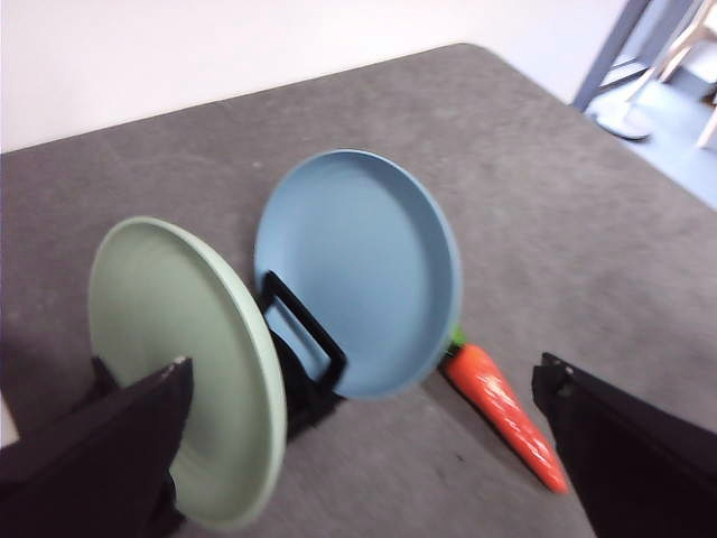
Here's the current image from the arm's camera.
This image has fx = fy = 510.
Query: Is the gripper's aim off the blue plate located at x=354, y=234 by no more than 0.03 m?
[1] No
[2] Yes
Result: 1
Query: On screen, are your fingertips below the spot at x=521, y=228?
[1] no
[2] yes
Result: 2
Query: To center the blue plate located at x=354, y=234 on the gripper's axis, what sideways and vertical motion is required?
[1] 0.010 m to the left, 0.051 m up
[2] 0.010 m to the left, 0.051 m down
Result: 2
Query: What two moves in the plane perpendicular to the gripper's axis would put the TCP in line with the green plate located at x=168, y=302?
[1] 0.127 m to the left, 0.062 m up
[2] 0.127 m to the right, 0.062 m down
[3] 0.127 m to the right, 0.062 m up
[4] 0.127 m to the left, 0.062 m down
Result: 4
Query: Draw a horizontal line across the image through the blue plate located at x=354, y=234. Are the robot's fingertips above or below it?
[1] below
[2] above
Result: 1
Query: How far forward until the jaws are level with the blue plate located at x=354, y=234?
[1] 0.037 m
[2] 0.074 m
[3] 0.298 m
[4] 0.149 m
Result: 3
